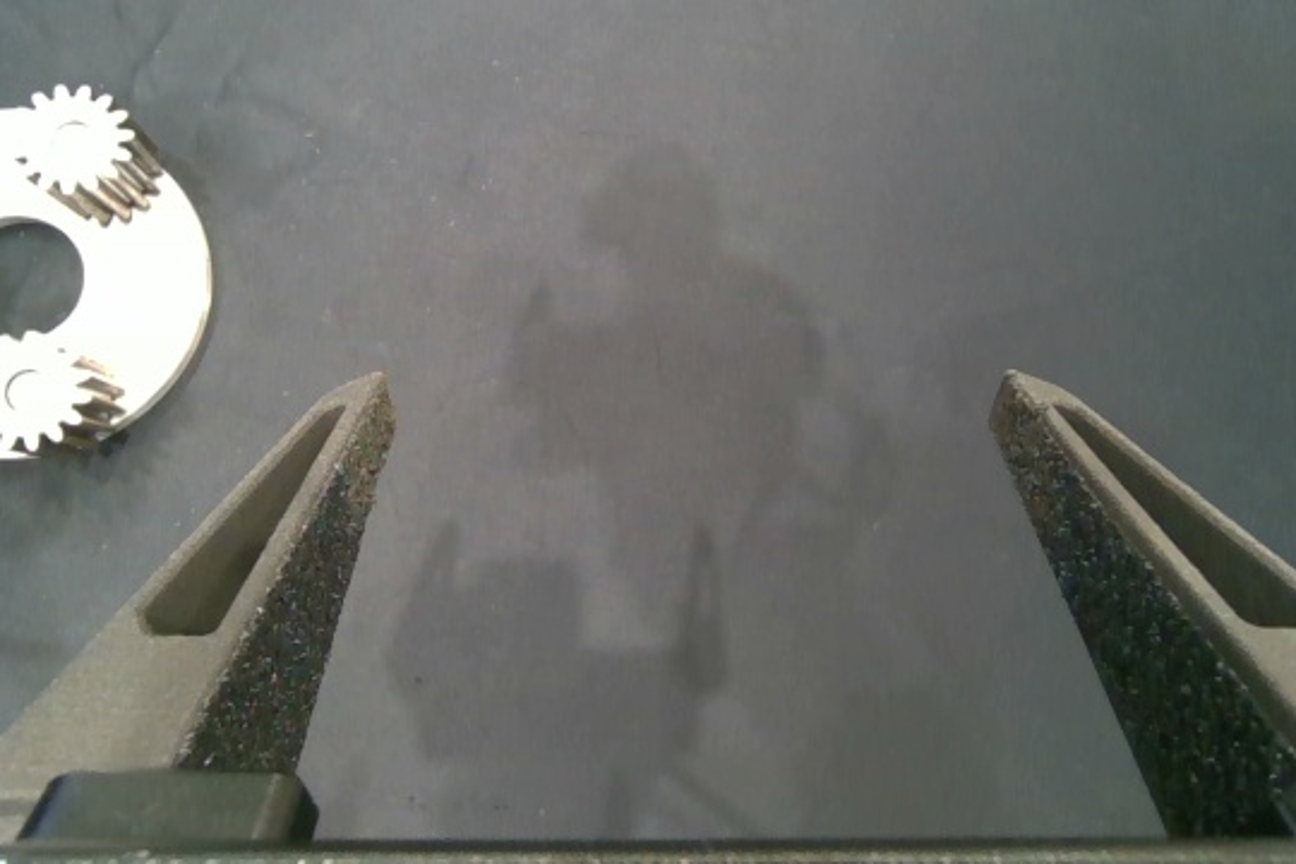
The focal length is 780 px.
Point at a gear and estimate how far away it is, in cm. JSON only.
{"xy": [90, 157], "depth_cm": 28.9}
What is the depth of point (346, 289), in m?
0.321
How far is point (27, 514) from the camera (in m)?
0.294
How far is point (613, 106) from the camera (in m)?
0.349
